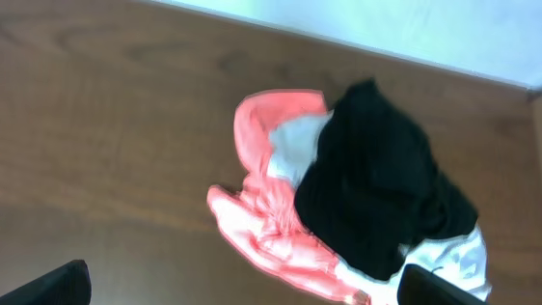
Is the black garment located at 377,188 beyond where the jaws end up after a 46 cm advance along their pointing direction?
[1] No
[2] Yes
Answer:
1
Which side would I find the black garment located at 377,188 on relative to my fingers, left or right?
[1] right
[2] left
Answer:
1
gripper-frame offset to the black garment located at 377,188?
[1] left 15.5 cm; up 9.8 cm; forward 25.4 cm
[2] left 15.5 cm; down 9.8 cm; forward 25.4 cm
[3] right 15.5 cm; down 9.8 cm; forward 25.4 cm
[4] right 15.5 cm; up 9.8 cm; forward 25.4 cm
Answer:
3
